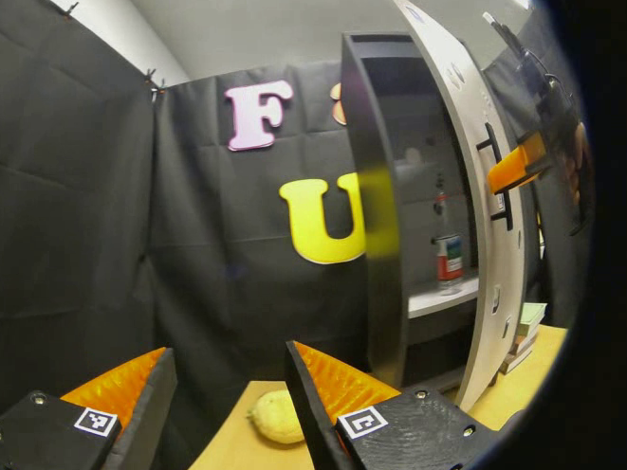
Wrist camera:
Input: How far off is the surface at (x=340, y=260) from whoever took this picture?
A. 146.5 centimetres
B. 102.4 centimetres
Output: B.
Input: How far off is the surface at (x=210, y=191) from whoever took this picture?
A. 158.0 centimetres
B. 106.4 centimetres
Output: B.
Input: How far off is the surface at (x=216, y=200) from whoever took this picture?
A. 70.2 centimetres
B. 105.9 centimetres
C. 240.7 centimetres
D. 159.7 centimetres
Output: B.
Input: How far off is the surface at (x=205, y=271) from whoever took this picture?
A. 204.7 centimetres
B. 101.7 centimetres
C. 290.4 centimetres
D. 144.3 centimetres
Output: B.
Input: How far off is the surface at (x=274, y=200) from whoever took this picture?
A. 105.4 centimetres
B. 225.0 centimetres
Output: A.
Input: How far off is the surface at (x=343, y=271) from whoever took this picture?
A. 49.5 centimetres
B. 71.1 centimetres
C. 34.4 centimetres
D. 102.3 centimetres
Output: D.
